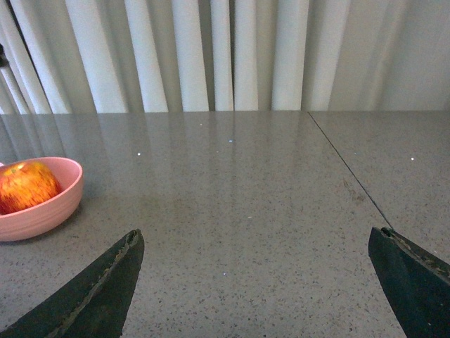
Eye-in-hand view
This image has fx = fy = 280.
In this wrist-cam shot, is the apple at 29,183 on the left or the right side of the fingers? left
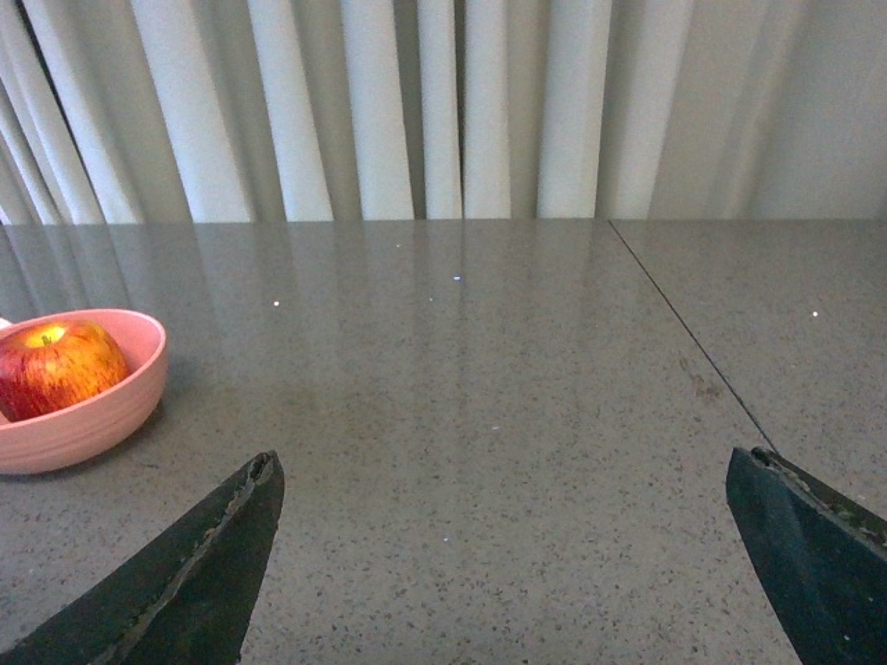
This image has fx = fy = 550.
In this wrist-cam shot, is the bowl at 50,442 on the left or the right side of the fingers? left
